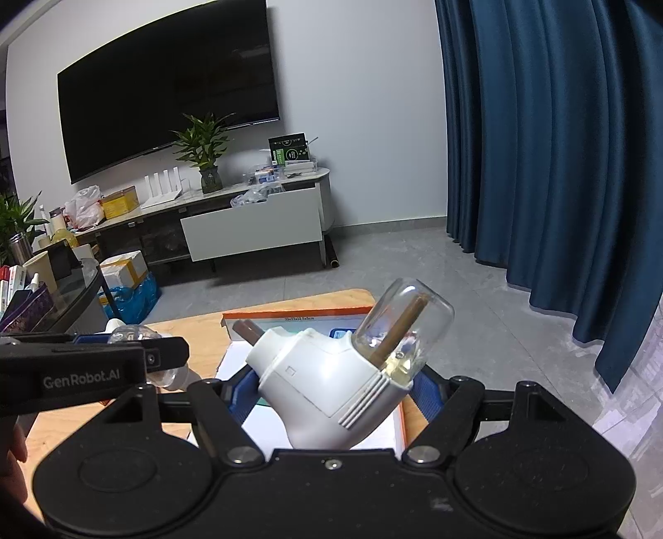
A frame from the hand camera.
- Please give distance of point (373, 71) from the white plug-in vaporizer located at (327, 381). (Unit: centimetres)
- Approximately 176.4 centimetres
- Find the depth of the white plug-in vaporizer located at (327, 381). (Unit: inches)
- Approximately 4.2 inches
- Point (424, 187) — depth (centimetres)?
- Approximately 173.9 centimetres
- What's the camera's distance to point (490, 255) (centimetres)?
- Approximately 136.1 centimetres
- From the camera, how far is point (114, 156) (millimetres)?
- Approximately 1391 millimetres
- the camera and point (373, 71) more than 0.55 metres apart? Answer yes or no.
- Yes
